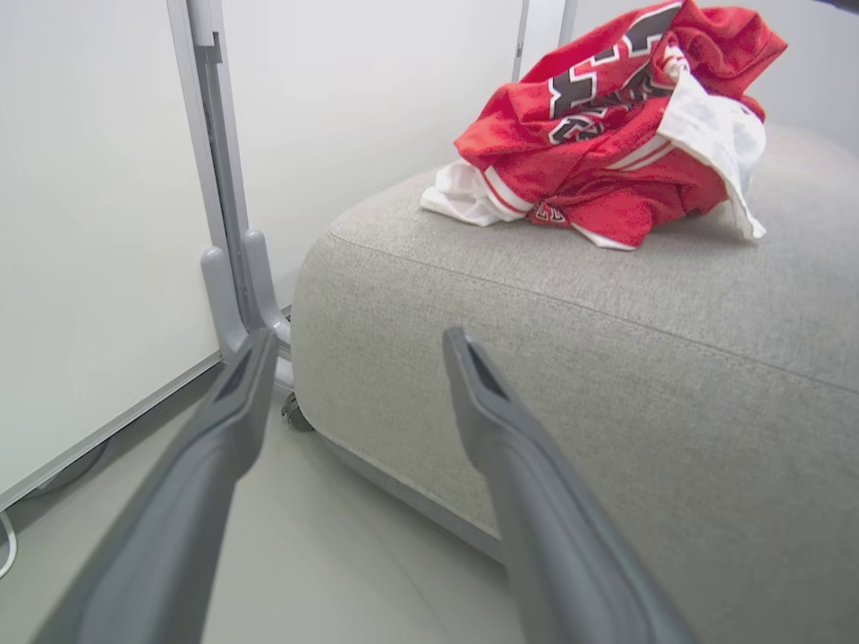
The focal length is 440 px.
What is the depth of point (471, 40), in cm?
103.2
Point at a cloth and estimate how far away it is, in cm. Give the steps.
Location: (582, 168)
Edge pixels: (486, 105), (763, 136)
Apparent size = √((763 - 486)² + (136 - 105)²) = 279 px
Real size ≈ 18.9 cm
Distance from the camera = focal length · real size / apparent size = 440 · 18.9 / 279 = 29.8 cm
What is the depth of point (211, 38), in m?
0.528
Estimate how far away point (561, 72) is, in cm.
31.0
